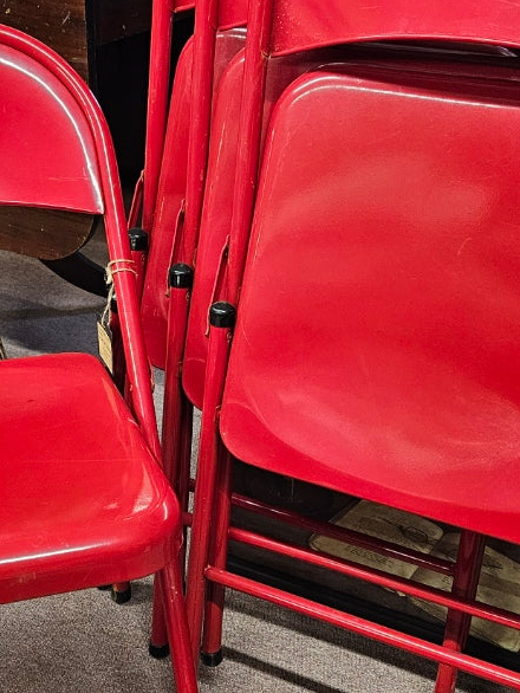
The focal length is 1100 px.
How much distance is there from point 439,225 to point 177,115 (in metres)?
0.39

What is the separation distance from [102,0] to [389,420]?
0.83 meters

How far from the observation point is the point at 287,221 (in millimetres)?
1039

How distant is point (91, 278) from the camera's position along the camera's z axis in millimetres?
2210

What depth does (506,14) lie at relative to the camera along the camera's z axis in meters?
0.89

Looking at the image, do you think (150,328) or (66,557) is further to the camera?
(150,328)

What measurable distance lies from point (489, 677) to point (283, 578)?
16.6 inches

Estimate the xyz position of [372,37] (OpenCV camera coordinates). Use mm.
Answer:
(94, -259, 941)

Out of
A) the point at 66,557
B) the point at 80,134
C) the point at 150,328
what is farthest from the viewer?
the point at 150,328

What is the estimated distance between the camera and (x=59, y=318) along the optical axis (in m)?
2.29

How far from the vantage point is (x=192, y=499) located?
1666 mm

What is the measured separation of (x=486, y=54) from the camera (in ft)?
3.68

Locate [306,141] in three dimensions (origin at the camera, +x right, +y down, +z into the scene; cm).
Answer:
(4, -19, 101)

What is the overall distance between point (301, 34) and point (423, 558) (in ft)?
2.09

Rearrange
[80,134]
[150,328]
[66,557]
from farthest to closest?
[150,328], [80,134], [66,557]

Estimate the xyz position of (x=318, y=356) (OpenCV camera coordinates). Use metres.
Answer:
(0.06, 0.01, 1.06)

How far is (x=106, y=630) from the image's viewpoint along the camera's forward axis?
56.7 inches

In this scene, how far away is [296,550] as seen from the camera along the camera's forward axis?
1210mm

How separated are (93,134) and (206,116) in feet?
0.38

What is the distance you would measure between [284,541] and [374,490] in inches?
18.9

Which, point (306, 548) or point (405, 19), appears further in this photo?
point (306, 548)

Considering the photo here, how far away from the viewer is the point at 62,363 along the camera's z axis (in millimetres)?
1183
